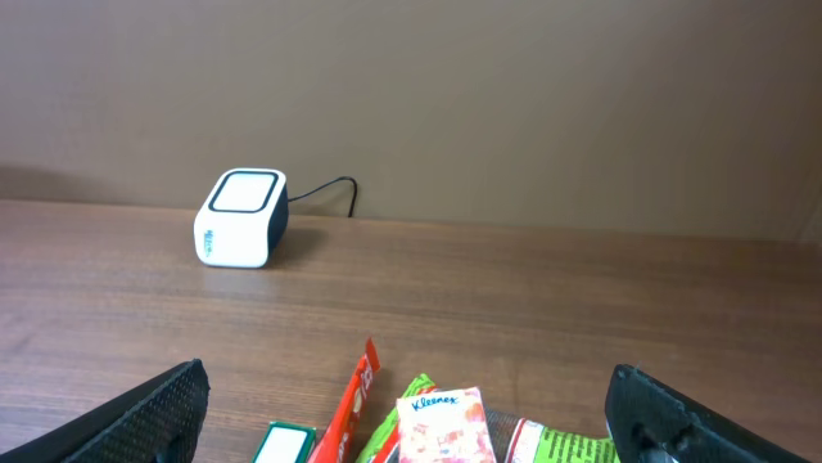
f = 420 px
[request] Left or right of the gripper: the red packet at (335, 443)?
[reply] left
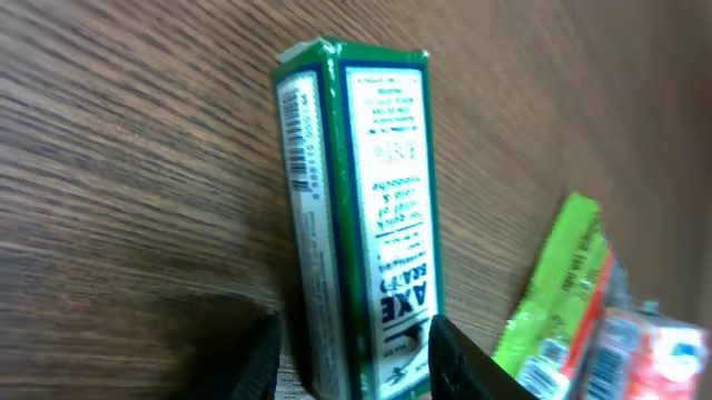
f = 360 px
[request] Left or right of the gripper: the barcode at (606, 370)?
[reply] right
